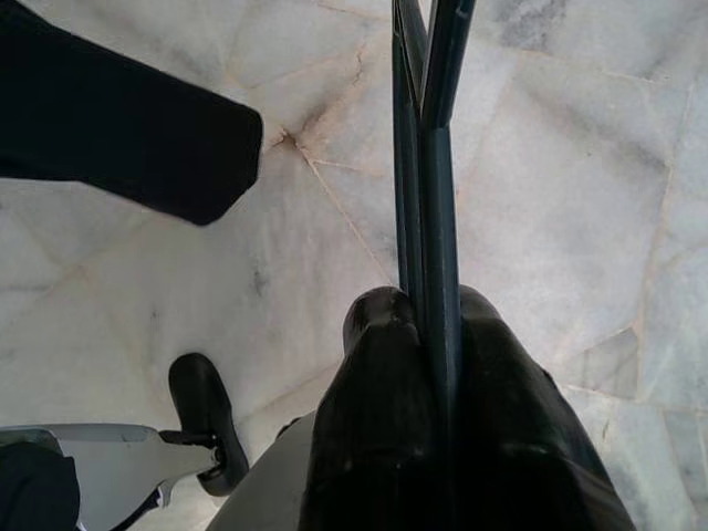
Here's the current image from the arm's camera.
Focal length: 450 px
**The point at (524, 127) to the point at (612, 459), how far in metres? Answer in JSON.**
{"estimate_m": 0.505}

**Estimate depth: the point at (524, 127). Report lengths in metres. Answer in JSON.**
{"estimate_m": 0.653}

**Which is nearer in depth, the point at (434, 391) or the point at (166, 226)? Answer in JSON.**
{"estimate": "point at (434, 391)"}

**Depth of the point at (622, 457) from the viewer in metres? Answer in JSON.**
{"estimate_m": 0.650}

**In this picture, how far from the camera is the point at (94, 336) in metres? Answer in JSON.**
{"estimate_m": 0.641}

